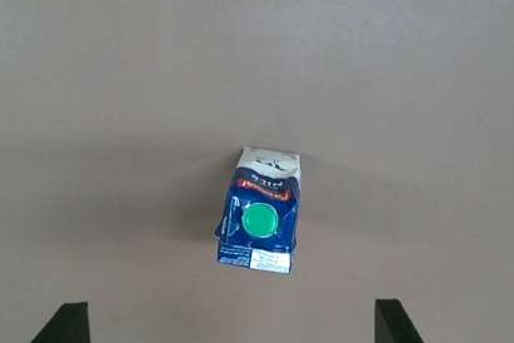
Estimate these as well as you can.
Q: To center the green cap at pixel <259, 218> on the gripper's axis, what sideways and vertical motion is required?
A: right: 0.9 centimetres / down: 5.4 centimetres
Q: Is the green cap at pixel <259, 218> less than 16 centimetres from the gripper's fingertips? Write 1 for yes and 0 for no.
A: 0
